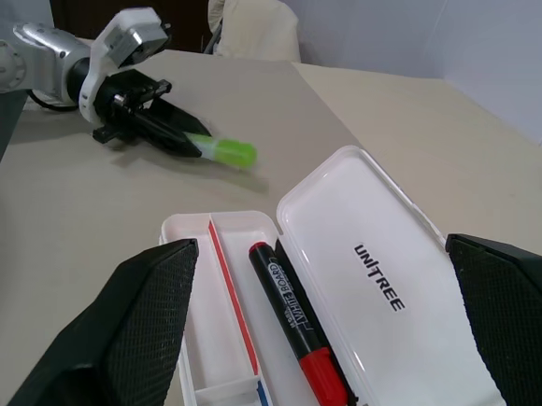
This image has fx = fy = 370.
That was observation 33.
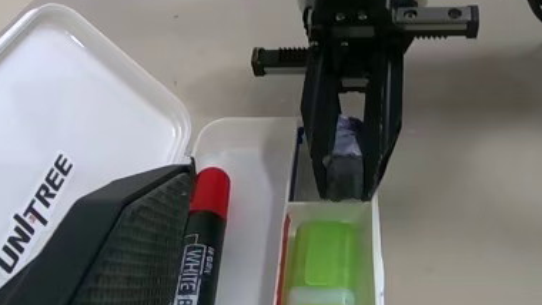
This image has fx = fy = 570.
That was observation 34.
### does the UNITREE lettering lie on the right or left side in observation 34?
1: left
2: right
1

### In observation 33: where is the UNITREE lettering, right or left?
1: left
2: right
2

